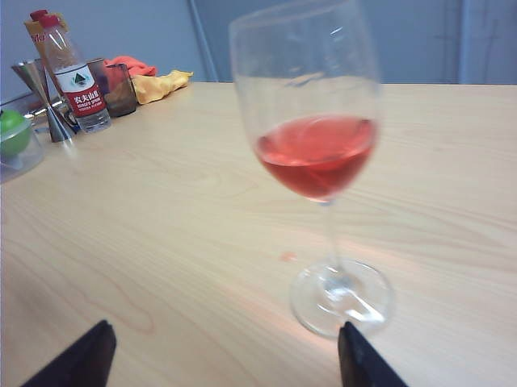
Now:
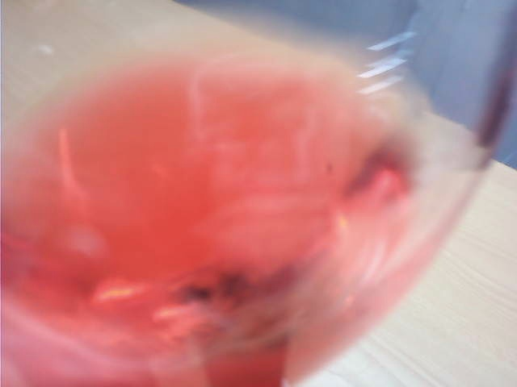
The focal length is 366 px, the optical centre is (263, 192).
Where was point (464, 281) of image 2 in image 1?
[499, 161]
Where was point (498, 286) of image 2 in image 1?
out of view
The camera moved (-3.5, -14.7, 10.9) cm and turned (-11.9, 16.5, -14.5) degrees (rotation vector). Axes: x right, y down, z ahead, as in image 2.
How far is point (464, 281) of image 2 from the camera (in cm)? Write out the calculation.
Match in image 1: (499, 161)
Lens distortion: small
Corrected for the turn = (499, 161) rotated by (11.9, -16.5, 14.5) degrees = (383, 134)
Disparity in y = 134 - 281 = -147 px
Pixels from centre = 134 - 192 = -58 px
Depth = (focal length * move down - pixels from centre * move ahead) / disparity = (366 * (-14.7) - (-58) * 10.9) / (-147) = (-5380.2 - (-632.2)) / (-147) = -4748 / (-147) = 32.3 cm
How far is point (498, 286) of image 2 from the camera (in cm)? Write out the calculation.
Match in image 1: out of view, so can't triangulate
Depth by eye ~ 32.4 cm
